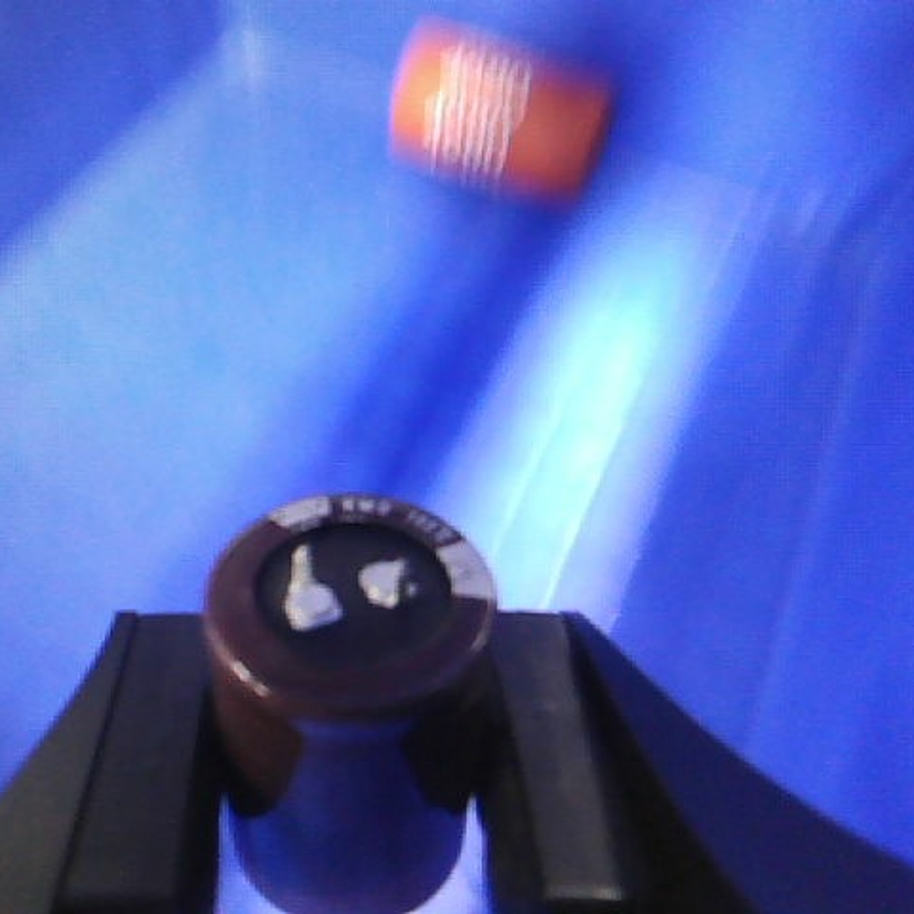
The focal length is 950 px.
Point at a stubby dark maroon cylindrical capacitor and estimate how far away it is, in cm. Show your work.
Location: (351, 608)
Edges: (216, 704), (476, 704)
Span in pixels = 476 - 216 = 260 px
True span ≈ 2.5 cm
Distance = focal length × true span / span in pixels = 950 × 2.5 / 260 = 9.1 cm
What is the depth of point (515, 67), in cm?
39.9
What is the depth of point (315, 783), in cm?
9.4
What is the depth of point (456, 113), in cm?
40.1
